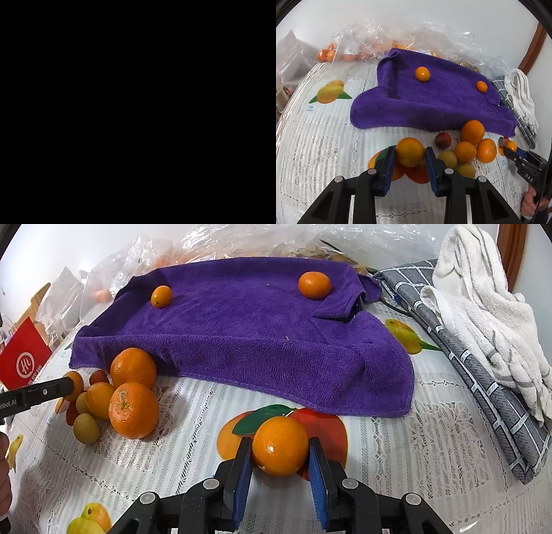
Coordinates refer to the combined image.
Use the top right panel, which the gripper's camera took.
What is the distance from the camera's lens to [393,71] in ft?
0.716

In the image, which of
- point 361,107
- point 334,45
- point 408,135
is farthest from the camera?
point 334,45

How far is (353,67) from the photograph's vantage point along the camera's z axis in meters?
0.227

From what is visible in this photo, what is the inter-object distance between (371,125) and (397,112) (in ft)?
0.135

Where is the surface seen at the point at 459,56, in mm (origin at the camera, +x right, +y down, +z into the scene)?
(151, -189, 324)

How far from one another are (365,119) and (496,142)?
25.6 cm

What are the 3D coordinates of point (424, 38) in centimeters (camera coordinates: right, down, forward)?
(3.3, -22.6, 29.6)

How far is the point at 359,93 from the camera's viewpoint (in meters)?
0.182

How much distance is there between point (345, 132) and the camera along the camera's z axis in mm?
131

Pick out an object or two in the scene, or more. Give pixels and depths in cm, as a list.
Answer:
- small red apple [443, 140]: 14.3 cm
- large orange [410, 156]: 10.6 cm

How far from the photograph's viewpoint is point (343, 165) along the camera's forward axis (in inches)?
4.09

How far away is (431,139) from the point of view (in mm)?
160

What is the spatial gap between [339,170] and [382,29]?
33.8 cm

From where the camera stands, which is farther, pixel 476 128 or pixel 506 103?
pixel 506 103

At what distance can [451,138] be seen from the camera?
171mm

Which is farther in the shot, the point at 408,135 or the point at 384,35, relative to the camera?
the point at 384,35

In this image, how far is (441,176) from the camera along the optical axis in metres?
0.068

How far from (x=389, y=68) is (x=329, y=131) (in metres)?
0.143
